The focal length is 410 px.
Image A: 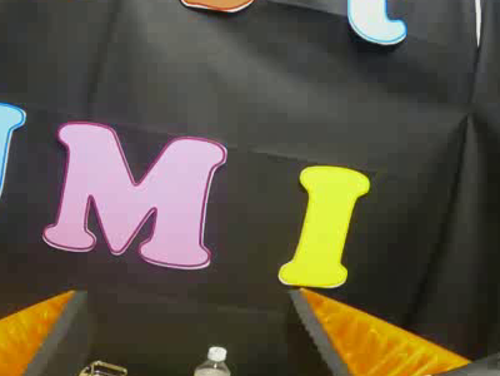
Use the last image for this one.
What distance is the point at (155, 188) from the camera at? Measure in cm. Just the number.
82.8
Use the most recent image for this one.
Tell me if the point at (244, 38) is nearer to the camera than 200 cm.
yes
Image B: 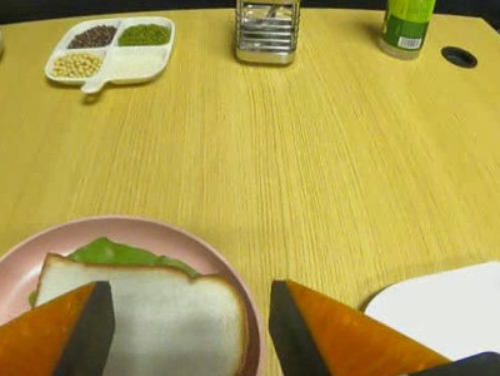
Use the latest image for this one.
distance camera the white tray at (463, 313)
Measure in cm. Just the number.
27.4
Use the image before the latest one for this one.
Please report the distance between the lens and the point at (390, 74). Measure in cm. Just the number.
90.8
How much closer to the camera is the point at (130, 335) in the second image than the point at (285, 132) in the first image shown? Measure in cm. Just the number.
64.7
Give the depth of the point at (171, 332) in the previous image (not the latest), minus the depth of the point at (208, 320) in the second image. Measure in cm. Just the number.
60.8
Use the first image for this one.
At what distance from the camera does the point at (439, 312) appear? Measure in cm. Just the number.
93.4
